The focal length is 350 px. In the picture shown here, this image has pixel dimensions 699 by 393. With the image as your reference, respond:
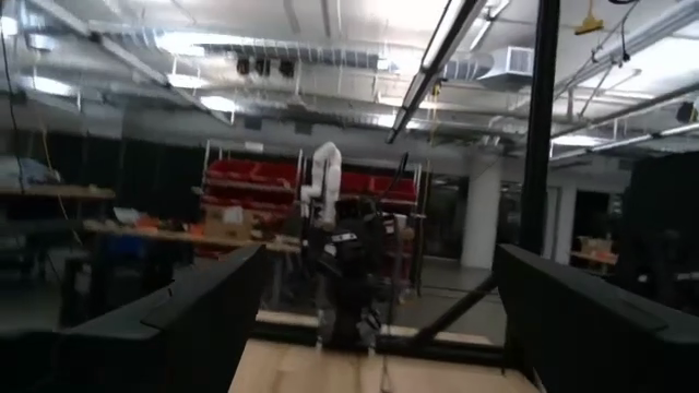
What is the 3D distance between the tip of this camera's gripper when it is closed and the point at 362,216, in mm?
541

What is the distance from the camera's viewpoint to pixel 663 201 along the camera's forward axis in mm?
2526

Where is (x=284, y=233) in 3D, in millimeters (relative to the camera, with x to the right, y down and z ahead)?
(-657, 325, 3458)

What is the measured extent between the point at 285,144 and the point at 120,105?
232.5 cm

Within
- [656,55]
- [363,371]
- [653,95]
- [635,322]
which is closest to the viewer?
[635,322]

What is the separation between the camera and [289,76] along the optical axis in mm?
4659

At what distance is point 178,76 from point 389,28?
2.88m

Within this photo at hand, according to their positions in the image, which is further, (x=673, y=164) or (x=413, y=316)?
(x=413, y=316)

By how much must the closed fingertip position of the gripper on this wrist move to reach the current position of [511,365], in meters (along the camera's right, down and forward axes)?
(0.323, 0.326, 0.622)

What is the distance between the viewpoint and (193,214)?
4.61 m

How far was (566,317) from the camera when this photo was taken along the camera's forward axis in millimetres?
77

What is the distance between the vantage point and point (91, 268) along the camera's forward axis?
270.3 centimetres

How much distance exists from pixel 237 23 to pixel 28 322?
3.28 m

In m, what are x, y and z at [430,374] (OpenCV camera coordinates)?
(0.150, 0.333, 0.669)

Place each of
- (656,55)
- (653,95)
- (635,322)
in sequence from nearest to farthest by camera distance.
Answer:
(635,322) < (656,55) < (653,95)

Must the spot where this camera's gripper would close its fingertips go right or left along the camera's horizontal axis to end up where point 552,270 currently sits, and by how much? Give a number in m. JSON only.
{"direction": "right", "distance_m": 0.038}

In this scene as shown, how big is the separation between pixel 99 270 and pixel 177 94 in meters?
3.10

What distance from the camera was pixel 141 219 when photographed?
10.128 feet

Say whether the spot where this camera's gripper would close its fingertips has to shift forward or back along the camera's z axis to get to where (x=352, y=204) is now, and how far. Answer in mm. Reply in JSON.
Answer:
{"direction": "forward", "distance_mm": 553}

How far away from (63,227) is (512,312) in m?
4.23

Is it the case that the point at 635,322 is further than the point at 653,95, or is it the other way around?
the point at 653,95

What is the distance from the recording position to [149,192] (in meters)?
4.64

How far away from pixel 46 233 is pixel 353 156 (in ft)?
11.98

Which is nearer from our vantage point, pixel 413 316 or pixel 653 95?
pixel 413 316

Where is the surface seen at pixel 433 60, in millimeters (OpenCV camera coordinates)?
(789, -1354, 3426)

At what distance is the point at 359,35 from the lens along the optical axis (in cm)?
375.3

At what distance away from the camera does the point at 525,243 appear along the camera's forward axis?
2.399 ft
